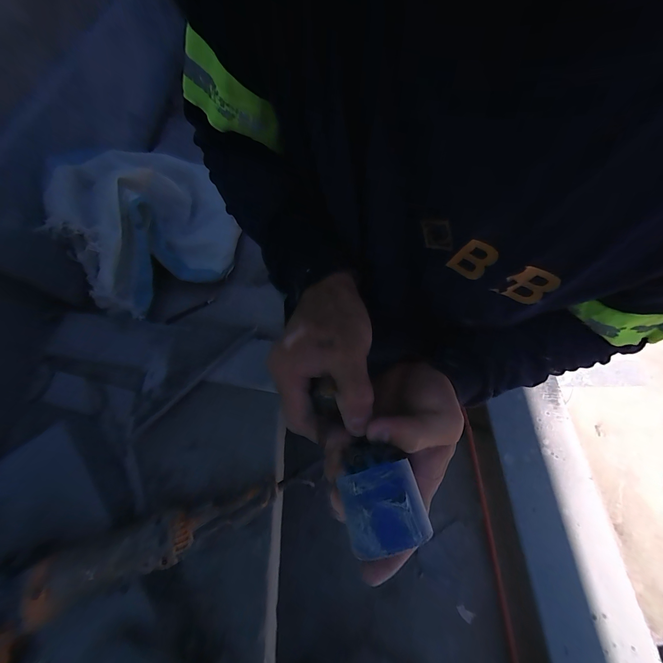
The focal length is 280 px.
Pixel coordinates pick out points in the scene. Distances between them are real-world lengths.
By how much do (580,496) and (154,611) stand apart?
1119 mm

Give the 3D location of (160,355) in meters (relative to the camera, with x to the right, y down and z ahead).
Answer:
(-0.308, 0.043, 0.512)

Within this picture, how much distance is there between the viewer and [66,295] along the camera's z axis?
25.70 inches

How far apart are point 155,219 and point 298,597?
1.124 m

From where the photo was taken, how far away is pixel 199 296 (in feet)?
1.970

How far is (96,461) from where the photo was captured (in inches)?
18.55

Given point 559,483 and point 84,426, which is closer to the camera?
point 84,426

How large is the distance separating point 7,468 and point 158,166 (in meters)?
0.585

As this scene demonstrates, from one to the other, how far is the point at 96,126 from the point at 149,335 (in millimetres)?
474

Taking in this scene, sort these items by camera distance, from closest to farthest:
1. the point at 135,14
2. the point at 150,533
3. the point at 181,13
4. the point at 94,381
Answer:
the point at 150,533 < the point at 94,381 < the point at 135,14 < the point at 181,13

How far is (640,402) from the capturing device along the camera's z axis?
4.167 feet

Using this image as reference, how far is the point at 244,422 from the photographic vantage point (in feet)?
1.644

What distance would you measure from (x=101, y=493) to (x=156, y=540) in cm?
15.3

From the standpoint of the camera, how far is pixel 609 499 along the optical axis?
109.4cm

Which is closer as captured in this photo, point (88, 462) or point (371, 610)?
point (88, 462)

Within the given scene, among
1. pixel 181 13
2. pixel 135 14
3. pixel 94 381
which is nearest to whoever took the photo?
pixel 94 381

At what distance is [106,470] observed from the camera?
46.9 centimetres

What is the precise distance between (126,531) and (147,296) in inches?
15.06

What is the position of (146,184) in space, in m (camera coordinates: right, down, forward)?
(-0.347, -0.277, 0.534)

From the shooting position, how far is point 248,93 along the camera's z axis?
0.225 meters

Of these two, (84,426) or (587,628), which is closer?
(84,426)

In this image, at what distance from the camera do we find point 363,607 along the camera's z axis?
966 millimetres

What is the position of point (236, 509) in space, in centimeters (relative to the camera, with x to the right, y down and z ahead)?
(-14.3, 26.7, 42.6)
